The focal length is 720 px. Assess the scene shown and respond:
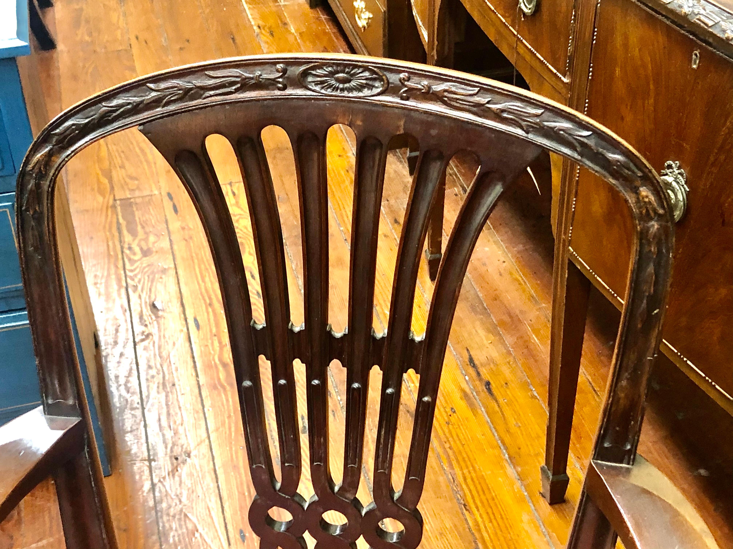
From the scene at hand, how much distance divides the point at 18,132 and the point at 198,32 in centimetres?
191

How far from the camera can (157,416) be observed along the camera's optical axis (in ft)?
4.68

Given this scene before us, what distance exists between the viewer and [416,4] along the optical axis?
1.60m

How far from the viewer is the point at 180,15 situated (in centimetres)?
284

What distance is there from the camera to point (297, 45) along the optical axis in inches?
104

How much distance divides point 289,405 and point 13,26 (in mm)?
636

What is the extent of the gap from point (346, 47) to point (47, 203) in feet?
7.39

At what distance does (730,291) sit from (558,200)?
321mm

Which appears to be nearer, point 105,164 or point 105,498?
point 105,498

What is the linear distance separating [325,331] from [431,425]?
5.3 inches

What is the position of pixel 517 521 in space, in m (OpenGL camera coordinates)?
(0.26, -0.42, -1.23)

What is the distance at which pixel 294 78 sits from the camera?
0.52m

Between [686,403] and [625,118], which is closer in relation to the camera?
[625,118]

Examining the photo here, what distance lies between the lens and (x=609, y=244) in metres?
0.88

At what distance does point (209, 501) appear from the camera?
127cm

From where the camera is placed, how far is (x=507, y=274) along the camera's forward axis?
5.65 feet

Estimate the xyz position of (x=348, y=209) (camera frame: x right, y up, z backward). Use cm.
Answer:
(-5, 17, -191)

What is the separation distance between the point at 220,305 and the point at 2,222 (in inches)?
26.9

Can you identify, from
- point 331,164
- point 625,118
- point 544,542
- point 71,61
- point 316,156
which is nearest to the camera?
point 316,156

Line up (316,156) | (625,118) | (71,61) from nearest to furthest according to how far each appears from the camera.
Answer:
1. (316,156)
2. (625,118)
3. (71,61)

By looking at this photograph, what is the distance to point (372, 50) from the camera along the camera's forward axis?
6.94 feet

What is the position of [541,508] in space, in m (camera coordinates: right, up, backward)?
(0.30, -0.41, -1.25)

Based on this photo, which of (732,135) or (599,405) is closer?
(732,135)
